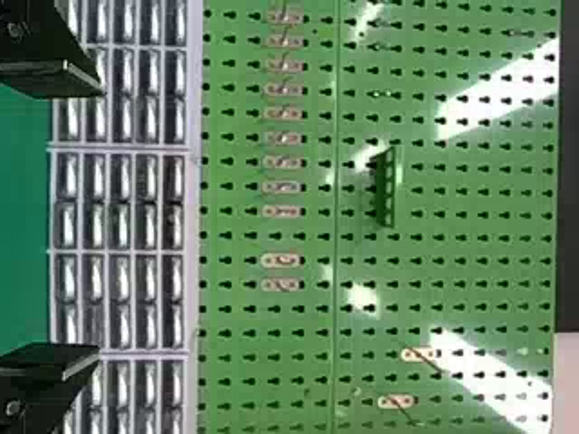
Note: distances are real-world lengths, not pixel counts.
1. Tell me how far it is between the point at x=207, y=353 and the point at x=408, y=138.
24.0 inches
2. the point at x=207, y=353 further than 13 inches from cam
(Y/N)
Y
3. depth check: the point at x=189, y=96 beyond the point at x=408, y=138? (Y/N)
N
4. What's the distance from my viewpoint to the point at x=203, y=380?
31.1 inches
5. What distance separates the point at x=389, y=174 from the camera?
30.6 inches
6. What's the depth of the point at x=326, y=208 in this frame?
32.1 inches
7. What is the distance between the camera and the point at x=444, y=170?
33.0 inches
